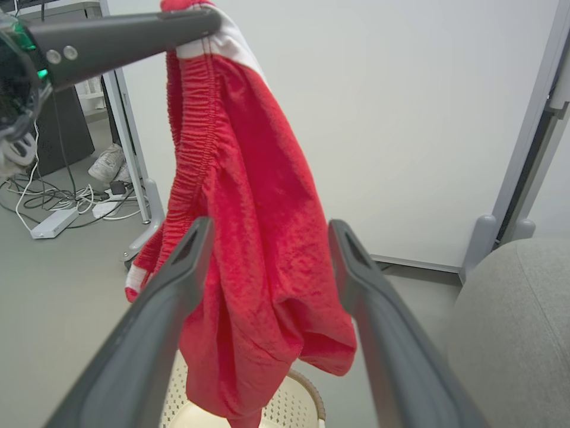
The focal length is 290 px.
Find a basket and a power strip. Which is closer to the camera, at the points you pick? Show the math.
Basket: pixel (298, 404), depth ≈ 44.6 cm
Power strip: pixel (52, 223), depth ≈ 114.6 cm
Depths: 44.6 < 114.6
Answer: basket
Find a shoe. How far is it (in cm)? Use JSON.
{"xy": [105, 163], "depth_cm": 140.5}
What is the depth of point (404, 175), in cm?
68.0
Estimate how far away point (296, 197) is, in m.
0.15
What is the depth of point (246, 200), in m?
0.15
